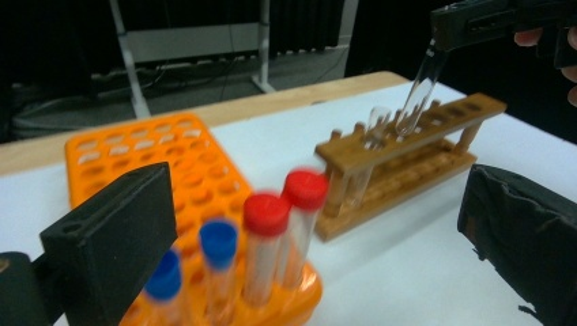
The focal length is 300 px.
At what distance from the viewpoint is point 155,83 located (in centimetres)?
184.7

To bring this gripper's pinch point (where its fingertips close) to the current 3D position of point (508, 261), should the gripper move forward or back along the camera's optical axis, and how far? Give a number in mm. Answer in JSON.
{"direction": "back", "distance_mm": 43}

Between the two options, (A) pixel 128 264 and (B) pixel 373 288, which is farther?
(B) pixel 373 288

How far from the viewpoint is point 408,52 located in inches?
47.22

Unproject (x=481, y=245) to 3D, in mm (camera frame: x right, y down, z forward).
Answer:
(51, 22, 78)

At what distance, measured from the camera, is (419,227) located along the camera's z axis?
286 millimetres

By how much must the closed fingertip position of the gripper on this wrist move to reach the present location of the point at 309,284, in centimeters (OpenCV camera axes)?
(0.3, 6.7, 6.7)

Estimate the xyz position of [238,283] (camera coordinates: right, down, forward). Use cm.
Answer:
(-3.0, 7.2, 17.8)

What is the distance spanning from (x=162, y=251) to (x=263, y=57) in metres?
1.817

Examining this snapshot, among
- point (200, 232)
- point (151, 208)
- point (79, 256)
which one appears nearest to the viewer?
point (79, 256)

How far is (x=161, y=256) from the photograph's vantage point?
81 millimetres

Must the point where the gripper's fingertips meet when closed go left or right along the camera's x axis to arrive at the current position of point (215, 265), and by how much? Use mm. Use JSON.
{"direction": "left", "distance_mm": 40}

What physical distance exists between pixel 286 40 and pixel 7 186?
230.2 centimetres

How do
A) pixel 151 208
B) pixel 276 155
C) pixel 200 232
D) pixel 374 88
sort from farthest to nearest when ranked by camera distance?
pixel 374 88, pixel 276 155, pixel 200 232, pixel 151 208

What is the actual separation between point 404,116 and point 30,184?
1.182 feet

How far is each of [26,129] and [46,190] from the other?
151.5 cm

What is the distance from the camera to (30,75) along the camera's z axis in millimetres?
1481

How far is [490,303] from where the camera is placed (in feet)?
0.757

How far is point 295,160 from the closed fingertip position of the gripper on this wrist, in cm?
23.9

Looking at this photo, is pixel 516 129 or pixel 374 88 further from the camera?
pixel 374 88

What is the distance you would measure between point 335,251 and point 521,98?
90.2 cm

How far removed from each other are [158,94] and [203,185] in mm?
1723

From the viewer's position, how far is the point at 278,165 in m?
0.344

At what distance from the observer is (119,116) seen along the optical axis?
1.557m

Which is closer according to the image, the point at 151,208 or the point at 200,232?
the point at 151,208

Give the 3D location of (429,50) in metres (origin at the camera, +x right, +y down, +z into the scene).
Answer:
(0.100, -0.080, 0.209)

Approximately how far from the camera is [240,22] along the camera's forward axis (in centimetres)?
200.4
